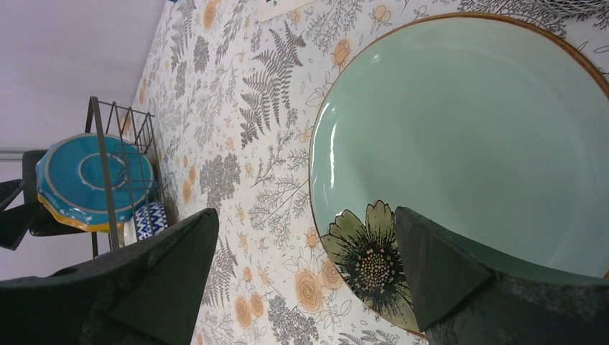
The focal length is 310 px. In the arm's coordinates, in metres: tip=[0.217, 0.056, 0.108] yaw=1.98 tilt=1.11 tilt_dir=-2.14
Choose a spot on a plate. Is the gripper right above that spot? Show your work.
Plate: at (468, 141)
Where the gripper would land: (418, 197)
Offset right in the image ≈ 0.033 m
Offset up in the image ≈ 0.037 m
Image right, in the arm's axes = (cos(yaw), sin(yaw)) = (cos(1.98), sin(1.98)) = (-0.398, 0.917)
Image up, in the arm's axes = (-sin(yaw), cos(yaw)) = (-0.917, -0.398)
Move = offset right × image right + offset up × image up = 0.033 × (-0.398, 0.917) + 0.037 × (-0.917, -0.398) = (-0.047, 0.016) m
Goal = tip + move = (0.217, 0.056) + (-0.047, 0.016) = (0.170, 0.072) m
Distance to move = √((-0.047)² + 0.016²) = 0.050 m
Lined up (within 0.02 m)? 0.050 ≥ 0.02, so no
